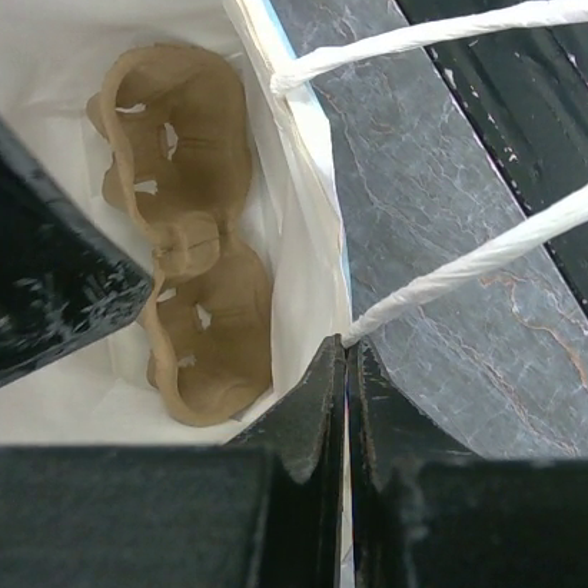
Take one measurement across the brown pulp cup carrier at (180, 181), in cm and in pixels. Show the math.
Physical size ≈ 20.8 cm
Edges: (155, 46), (225, 419)
Size in the image = √((225 − 155)² + (419 − 46)²) = 380 px
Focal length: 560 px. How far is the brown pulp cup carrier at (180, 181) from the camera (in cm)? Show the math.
Depth = focal length × physical size / size in the image = 560 × 20.8 / 380 = 30.7 cm
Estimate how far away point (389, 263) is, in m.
0.357
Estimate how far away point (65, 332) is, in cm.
10.9
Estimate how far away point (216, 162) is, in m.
0.336
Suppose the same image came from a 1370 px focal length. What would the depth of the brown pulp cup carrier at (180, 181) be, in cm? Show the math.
Depth = focal length × physical size / size in the image = 1370 × 20.8 / 380 = 75.0 cm
